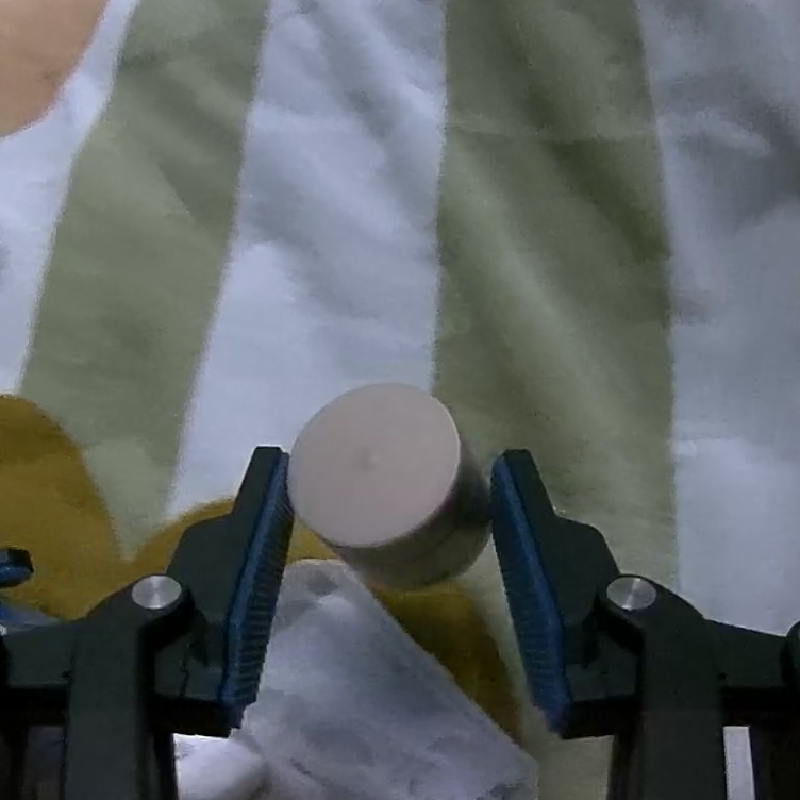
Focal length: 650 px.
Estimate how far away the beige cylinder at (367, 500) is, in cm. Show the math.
True size ≈ 2.8 cm
Edge pixels: (308, 530), (469, 450)
Size in pixels = √((469 − 308)² + (530 − 450)²) = 180 px
Distance from the camera = focal length × true size ÷ size in pixels = 650 × 2.8 ÷ 180 = 10.1 cm
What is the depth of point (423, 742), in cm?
12.8
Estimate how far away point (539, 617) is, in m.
0.073
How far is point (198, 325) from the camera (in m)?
0.194
